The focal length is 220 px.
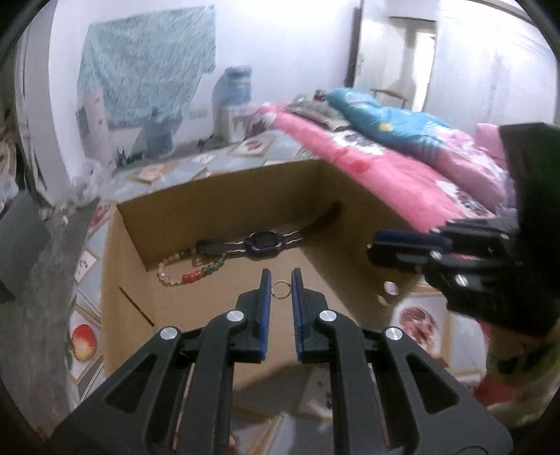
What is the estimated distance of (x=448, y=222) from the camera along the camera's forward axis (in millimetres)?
138

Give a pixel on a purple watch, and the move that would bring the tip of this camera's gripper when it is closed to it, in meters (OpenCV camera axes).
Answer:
(261, 241), offset (-0.029, -0.008, 0.179)

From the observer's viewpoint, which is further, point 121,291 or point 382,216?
point 382,216

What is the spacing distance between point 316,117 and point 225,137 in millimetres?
1502

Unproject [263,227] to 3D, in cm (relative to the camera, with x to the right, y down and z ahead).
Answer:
(-3.0, 0.8, 34.0)

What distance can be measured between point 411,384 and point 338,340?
0.103ft

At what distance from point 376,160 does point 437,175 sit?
8.61 inches

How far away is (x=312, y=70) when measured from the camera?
6.494ft

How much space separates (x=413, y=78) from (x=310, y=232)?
3.620 metres

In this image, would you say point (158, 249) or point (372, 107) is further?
point (372, 107)

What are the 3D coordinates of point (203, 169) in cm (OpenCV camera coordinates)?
(-19.6, -13.3, 50.2)

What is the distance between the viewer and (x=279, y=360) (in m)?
0.195

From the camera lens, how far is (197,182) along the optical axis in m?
0.245

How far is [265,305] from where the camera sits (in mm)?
88

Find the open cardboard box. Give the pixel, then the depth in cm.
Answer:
(224, 189), 26.9 cm

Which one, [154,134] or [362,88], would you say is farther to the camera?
[362,88]

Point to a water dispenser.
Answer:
(235,102)

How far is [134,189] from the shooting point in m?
0.422

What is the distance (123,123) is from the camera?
1.437 meters

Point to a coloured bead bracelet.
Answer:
(191, 277)

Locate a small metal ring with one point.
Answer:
(280,289)

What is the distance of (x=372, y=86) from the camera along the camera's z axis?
7.335 feet
